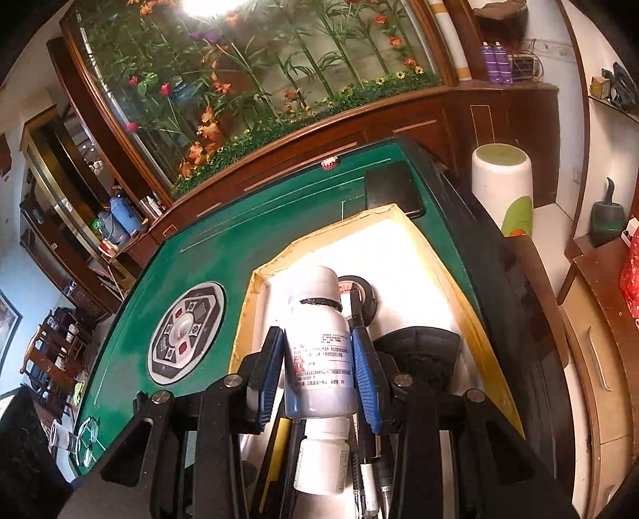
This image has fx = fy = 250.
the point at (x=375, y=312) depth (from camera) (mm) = 209
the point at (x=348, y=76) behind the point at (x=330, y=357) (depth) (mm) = 833
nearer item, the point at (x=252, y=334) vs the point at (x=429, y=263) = point at (x=429, y=263)
